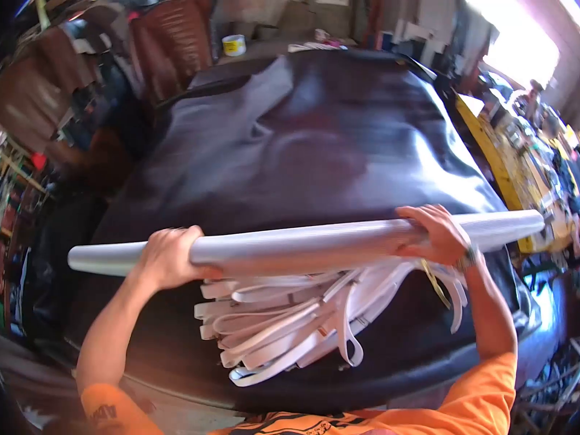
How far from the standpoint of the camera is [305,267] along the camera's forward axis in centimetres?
36.5

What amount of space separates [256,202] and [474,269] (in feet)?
1.34

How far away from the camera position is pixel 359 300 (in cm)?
39.0

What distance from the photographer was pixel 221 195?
44.9 centimetres

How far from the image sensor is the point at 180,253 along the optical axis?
0.32m

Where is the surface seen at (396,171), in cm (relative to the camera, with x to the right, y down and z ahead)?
(24.8, -10.7, 47.2)

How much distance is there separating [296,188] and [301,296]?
20.8 cm

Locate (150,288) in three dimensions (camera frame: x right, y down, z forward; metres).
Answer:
(-0.218, 0.111, 0.286)

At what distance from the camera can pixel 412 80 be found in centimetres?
71.8

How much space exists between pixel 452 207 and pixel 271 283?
0.41 meters

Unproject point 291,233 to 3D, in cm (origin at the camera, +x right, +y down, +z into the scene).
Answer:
(0.3, 2.5, 35.2)

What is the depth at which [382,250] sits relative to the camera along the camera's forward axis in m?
0.35

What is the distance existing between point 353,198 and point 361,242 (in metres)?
0.11

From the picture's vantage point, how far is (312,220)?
0.37m

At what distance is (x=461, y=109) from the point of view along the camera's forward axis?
1070 millimetres

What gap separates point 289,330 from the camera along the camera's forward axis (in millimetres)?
365

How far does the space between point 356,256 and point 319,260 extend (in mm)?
62
